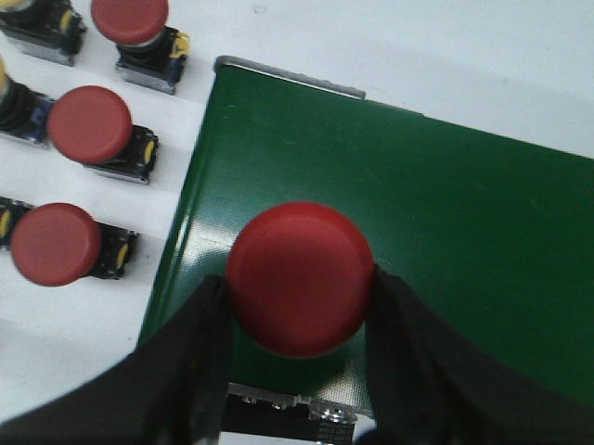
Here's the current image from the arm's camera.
How far does point (390, 356) lie from the point of view of this shot? around 105 mm
How far does point (579, 258) lie from the point of view of this shot? around 237 mm
How far does point (508, 180) lie from the point of view of this shot? around 240 mm
How far does point (359, 147) lie from the point of view of this shot? around 235 mm
How far does point (225, 302) lie from the point of view of this shot? around 114 mm
How far does point (258, 82) lie from the point of view of this shot? around 235 mm
What is the direct line distance between point (359, 147) and point (508, 180)? around 80 mm
What's the distance from my viewpoint to point (138, 146)? around 253 mm
